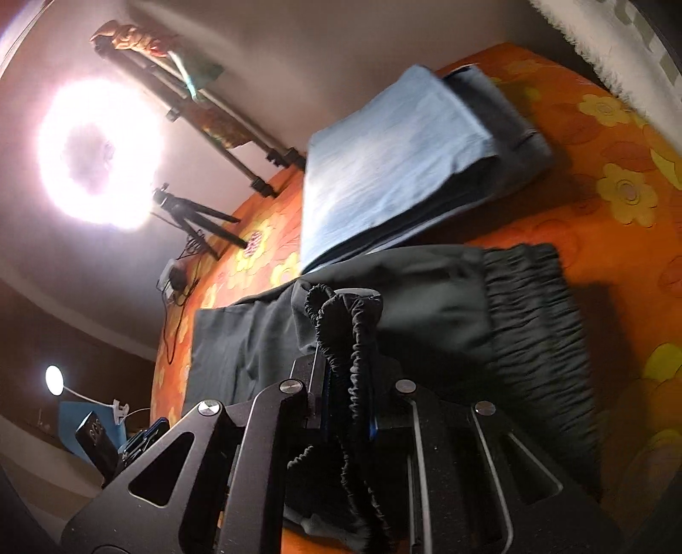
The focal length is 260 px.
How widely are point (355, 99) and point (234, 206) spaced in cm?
39.2

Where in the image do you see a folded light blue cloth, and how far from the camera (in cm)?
(392,166), 23.4 cm

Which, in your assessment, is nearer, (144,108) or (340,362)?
(340,362)

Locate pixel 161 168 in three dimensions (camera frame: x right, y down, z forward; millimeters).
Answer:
(-403, -233, 465)

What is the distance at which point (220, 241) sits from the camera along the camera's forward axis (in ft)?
1.93

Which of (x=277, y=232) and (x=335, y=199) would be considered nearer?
(x=335, y=199)

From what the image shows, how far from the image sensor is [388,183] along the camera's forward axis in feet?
0.75

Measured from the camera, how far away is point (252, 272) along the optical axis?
0.40m

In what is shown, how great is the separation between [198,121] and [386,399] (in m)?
0.47

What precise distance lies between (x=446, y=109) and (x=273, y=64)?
1.055 ft

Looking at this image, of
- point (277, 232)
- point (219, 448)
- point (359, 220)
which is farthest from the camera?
point (277, 232)

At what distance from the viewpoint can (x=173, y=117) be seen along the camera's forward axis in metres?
0.32

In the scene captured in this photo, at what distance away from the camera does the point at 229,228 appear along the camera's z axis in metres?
0.58

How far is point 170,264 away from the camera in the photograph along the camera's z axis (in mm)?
680

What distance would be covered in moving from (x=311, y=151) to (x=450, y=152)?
0.860 feet

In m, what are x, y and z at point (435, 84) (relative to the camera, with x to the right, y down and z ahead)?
(0.109, -0.212, 0.229)

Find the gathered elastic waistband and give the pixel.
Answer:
(533, 315)

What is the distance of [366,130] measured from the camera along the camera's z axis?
0.993 feet

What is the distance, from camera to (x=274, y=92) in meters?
0.39
